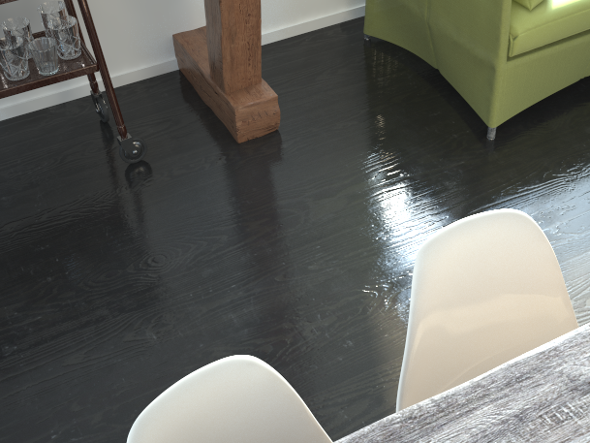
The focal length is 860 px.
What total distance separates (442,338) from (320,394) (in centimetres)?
74

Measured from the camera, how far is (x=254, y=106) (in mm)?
3100

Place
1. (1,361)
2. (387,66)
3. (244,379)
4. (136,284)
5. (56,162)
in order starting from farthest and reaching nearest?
(387,66), (56,162), (136,284), (1,361), (244,379)

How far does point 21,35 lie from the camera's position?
282 centimetres

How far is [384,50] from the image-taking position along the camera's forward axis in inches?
142

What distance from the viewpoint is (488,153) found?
9.96 ft

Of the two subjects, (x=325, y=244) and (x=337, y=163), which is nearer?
(x=325, y=244)

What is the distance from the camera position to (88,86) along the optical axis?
3.45 m

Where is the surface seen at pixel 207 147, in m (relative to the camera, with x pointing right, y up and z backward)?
(-0.32, 0.27, -3.15)

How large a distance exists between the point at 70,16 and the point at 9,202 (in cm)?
66

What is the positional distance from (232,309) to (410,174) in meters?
0.84

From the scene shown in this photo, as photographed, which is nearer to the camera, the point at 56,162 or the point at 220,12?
the point at 220,12

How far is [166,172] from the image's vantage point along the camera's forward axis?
10.0 feet

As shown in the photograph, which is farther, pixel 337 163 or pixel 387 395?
pixel 337 163

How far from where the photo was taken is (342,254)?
2.68m

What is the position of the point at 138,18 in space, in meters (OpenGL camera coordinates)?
(-0.61, 0.79, -3.39)

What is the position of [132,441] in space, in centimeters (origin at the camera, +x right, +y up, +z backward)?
(-24, -32, -125)

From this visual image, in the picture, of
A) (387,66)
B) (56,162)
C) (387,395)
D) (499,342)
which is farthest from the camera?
(387,66)

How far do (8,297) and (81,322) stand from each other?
272mm

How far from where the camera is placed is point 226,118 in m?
3.19

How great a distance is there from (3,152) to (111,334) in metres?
1.07

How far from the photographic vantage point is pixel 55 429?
7.32 ft

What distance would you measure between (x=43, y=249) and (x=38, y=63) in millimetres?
593
